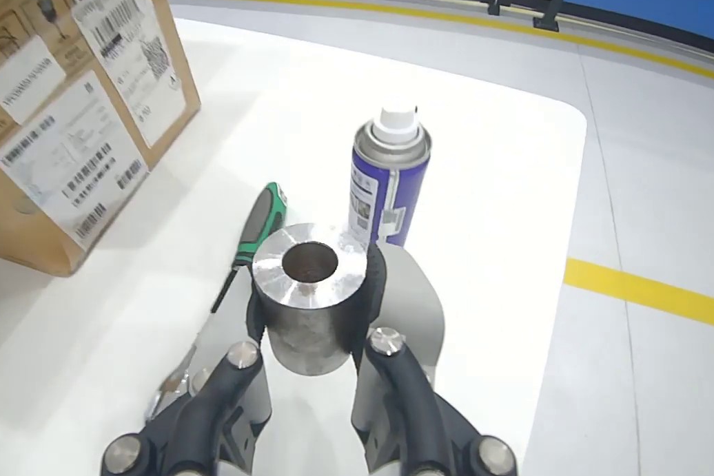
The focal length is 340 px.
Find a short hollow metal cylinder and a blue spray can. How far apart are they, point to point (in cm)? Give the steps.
Short hollow metal cylinder: pixel (307, 324), depth ~ 10.2 cm
Blue spray can: pixel (388, 180), depth ~ 18.4 cm
Difference across the image ~ 7.5 cm
Depth difference = 18.4 - 10.2 = 8.2 cm
Total distance = sqrt(difference across the image**2 + depth difference**2) = sqrt(7.5**2 + 8.2**2) = 11.1 cm
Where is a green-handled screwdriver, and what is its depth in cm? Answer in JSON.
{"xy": [258, 221], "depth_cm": 24.0}
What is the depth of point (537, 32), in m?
1.712
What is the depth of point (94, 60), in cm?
23.4
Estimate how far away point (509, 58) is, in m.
1.574
